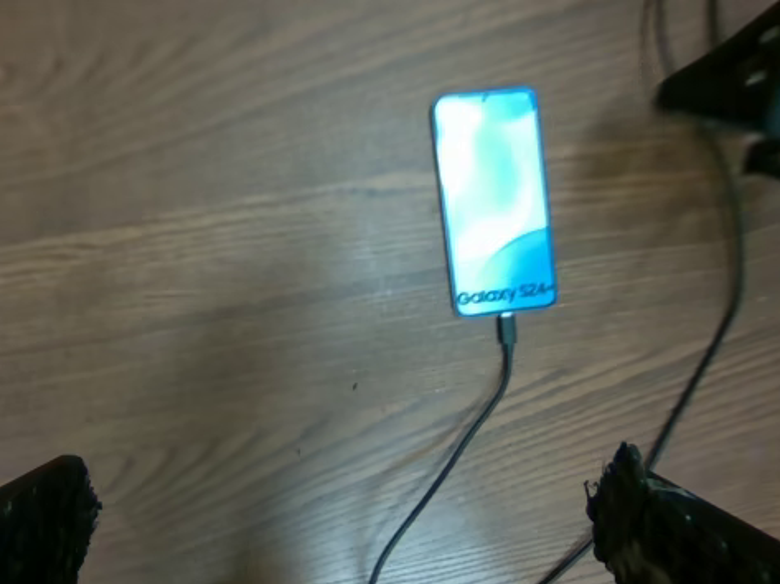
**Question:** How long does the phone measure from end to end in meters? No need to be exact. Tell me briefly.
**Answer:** 0.16 m end to end.

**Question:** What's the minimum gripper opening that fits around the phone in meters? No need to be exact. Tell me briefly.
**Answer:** Approximately 0.08 m.

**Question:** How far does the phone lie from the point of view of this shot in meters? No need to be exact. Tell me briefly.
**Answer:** The camera is 0.38 m from the phone.

